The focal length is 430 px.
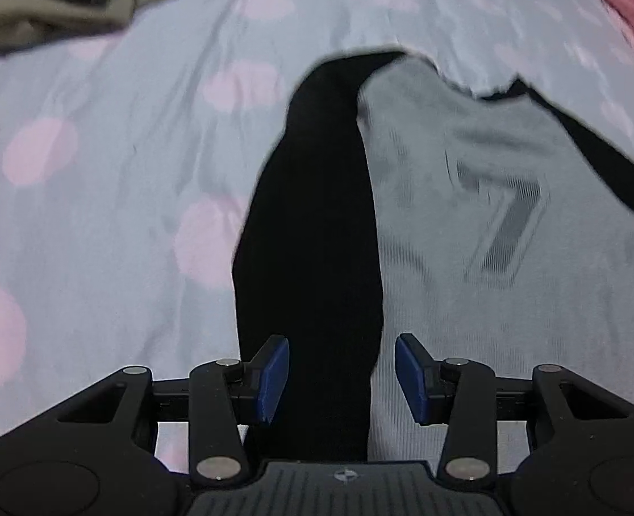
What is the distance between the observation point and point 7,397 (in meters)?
0.199

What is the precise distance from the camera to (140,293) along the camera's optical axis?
0.247 metres

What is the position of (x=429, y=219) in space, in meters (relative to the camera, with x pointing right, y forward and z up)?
(0.083, 0.304, 0.028)

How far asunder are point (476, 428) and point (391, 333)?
0.187 meters

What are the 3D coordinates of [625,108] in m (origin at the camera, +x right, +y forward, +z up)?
(0.468, 0.486, 0.225)

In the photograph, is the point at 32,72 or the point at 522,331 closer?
the point at 522,331

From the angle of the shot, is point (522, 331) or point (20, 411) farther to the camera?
point (522, 331)

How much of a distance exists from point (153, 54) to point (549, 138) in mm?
406

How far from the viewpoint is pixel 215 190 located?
0.948 ft

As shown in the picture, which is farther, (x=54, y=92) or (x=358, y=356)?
(x=54, y=92)

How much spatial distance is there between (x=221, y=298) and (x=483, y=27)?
1.679ft

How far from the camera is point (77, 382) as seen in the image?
0.215 m

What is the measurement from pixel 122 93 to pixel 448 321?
1.044ft

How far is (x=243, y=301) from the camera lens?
0.834 feet

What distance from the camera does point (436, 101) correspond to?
36.1 cm

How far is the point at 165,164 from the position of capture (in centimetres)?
29.2

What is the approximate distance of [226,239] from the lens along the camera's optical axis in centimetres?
27.3
